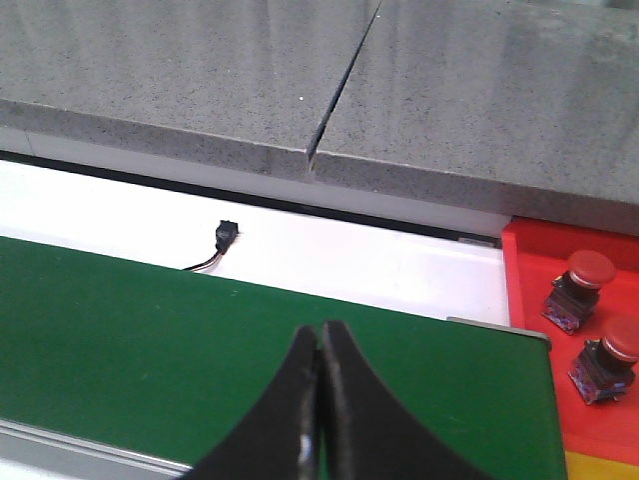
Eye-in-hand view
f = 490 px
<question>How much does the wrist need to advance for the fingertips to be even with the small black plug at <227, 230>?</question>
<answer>Around 40.2 cm forward.</answer>
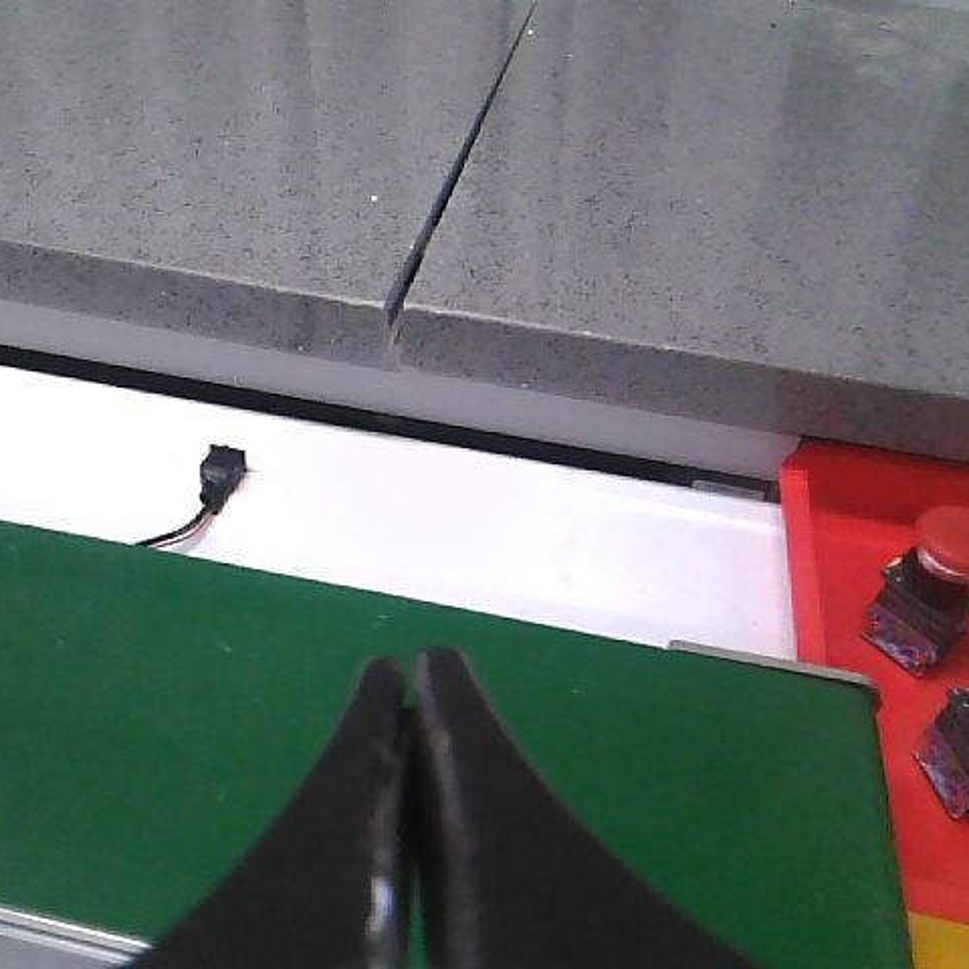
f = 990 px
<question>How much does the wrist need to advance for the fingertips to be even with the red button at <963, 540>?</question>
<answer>Around 29.1 cm forward.</answer>
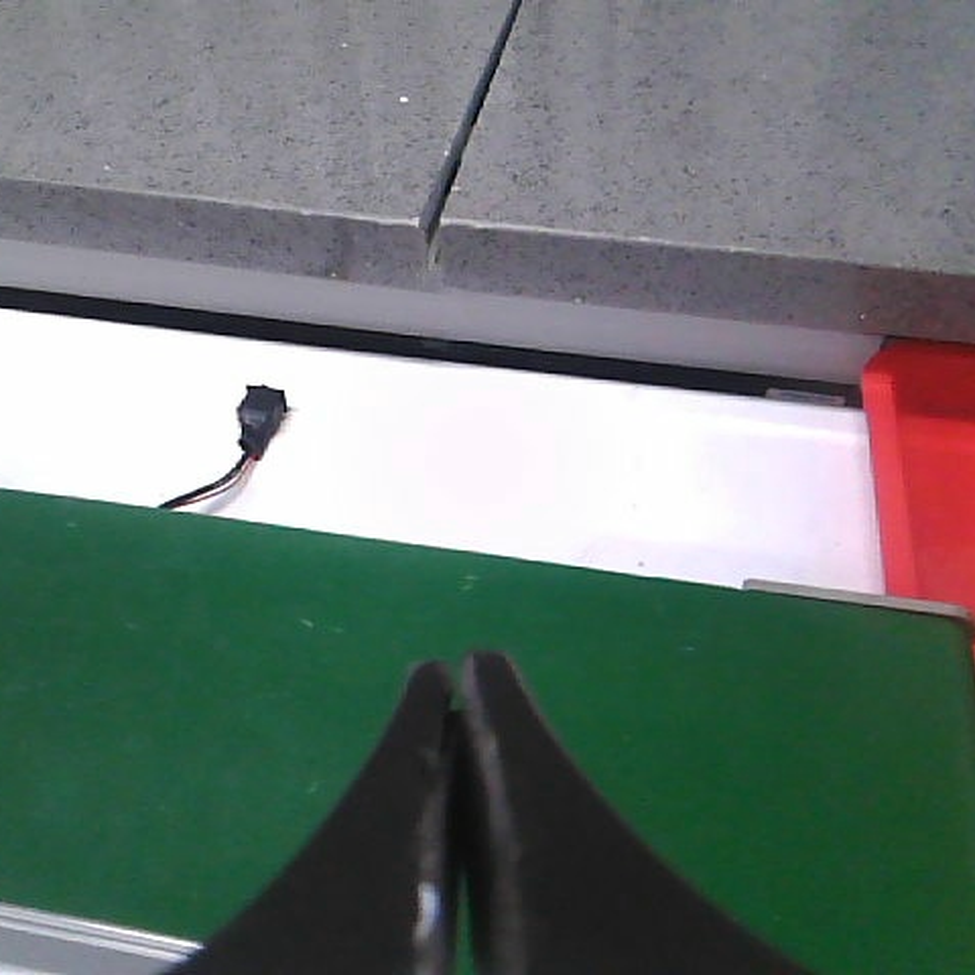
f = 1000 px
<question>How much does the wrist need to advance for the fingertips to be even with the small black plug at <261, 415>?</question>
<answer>Around 38.2 cm forward.</answer>
